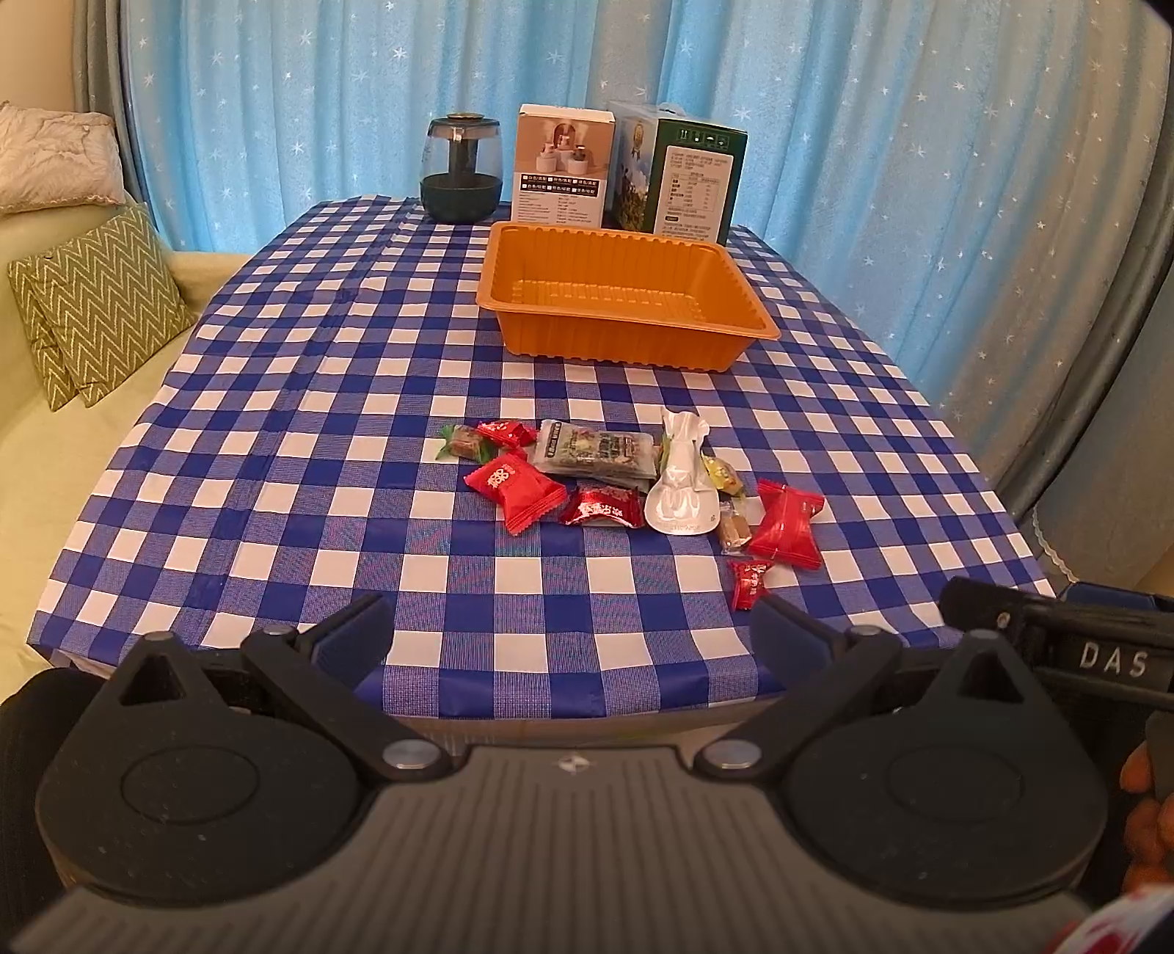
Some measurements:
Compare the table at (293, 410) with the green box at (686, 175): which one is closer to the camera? the table
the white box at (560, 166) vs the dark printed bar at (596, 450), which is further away the white box
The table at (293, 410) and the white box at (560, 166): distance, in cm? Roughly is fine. approx. 52 cm
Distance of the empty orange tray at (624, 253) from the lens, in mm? approx. 602 mm
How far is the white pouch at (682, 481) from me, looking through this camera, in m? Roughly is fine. approx. 0.37 m
